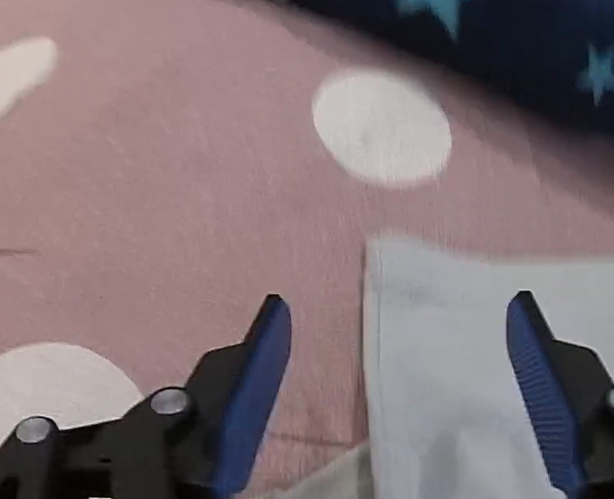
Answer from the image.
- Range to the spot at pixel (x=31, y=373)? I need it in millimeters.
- 132 mm.
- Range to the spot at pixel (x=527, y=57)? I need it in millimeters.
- 213 mm.
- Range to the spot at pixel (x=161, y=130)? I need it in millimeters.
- 193 mm.
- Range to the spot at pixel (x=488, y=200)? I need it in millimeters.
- 203 mm.
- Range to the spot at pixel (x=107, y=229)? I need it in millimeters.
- 164 mm.
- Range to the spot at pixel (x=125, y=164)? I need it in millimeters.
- 181 mm.
